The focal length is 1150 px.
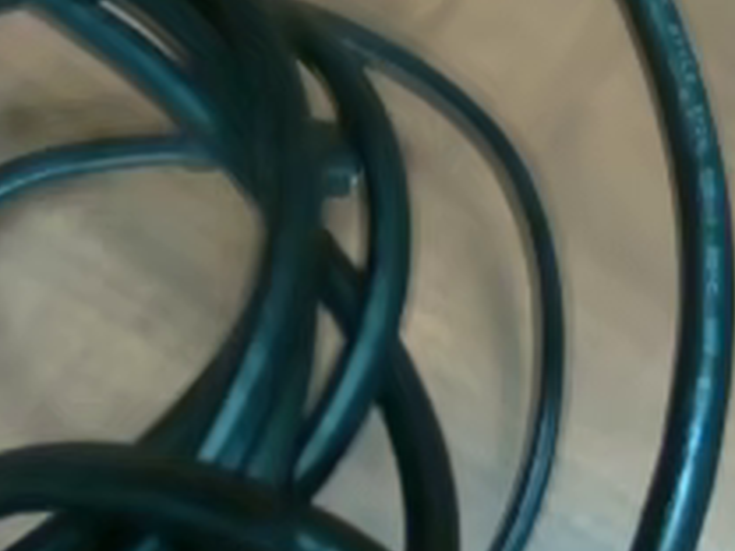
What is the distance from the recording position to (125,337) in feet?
0.696

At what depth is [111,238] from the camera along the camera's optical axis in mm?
211

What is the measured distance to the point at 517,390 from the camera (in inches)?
9.66

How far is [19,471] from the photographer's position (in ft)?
0.332

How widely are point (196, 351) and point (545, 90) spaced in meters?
0.094

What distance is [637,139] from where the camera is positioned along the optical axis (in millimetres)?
258

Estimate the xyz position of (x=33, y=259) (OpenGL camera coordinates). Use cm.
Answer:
(-5.7, 0.2, -20.6)

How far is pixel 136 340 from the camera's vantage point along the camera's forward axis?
0.698 feet

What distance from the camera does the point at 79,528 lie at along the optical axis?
0.105 meters

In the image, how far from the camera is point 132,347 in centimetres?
21.2

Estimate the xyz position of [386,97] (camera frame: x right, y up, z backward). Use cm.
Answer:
(0.5, 3.5, -23.4)

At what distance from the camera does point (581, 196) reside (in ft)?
0.826

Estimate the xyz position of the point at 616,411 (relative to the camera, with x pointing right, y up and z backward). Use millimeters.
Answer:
(57, -31, -256)

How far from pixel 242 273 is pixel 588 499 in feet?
0.309
